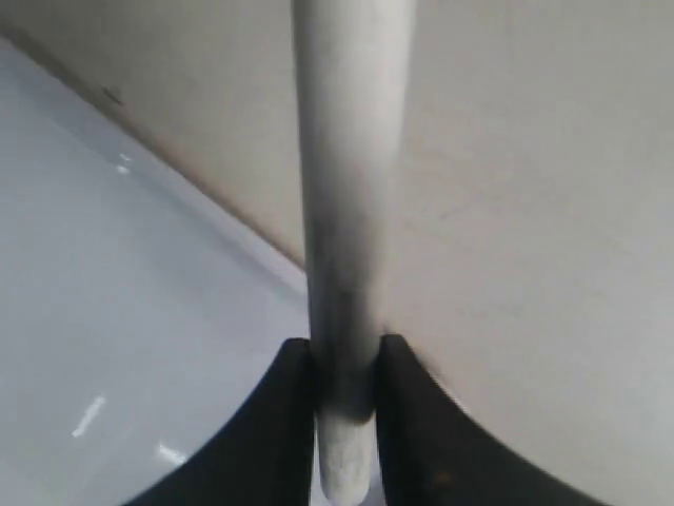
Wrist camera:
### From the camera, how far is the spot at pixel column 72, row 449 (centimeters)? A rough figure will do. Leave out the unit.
24

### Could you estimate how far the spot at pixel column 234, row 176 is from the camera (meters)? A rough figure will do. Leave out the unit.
0.20

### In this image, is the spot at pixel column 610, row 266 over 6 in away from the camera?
Yes

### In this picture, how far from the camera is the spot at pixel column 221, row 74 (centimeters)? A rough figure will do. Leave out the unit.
19

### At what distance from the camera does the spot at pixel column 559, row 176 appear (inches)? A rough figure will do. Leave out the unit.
7

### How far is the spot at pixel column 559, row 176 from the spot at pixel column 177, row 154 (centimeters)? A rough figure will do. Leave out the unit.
14

